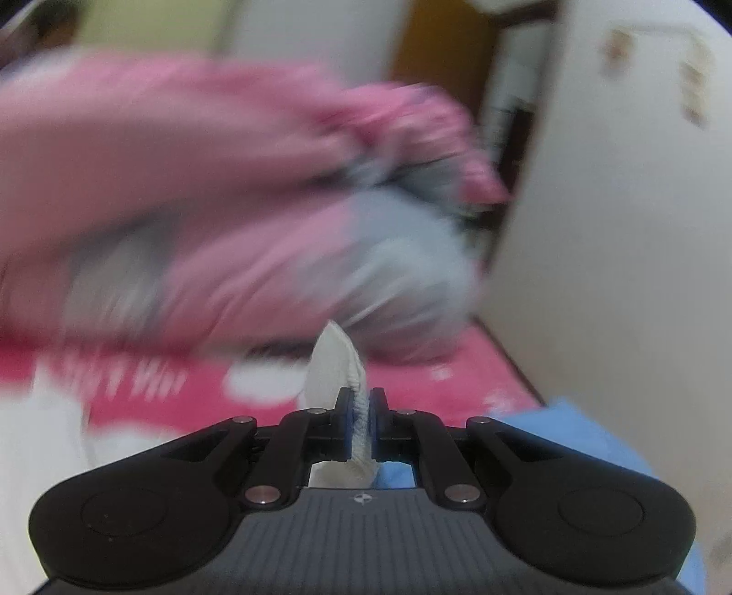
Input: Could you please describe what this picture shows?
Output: A black two-fingered gripper is in front of a piece of white material, with blue, red and white fabric around it and a blurry pile of soft material behind.
Input: Is the surface at column 213, row 543 at less than 18mm from the camera? (yes/no)
Output: no
Input: I want the one farther from the camera, the surface at column 568, row 83 or the surface at column 188, row 243.
Output: surface at column 568, row 83
Input: Need depth of the white wall at pixel column 618, row 229 from the camera. [millimetres] Just the number.
Output: 916
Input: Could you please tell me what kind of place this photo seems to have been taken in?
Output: It seems to be an indoor room, with a plain wall on the right and a doorway in the background.
Input: What distance separates the surface at column 132, row 154 from the camera, in millimetres? Just the number.
Output: 243
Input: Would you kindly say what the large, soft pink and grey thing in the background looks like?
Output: It looks like a pile of folded or bundled fabric, possibly bedding.
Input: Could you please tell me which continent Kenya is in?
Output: Kenya is in Africa.
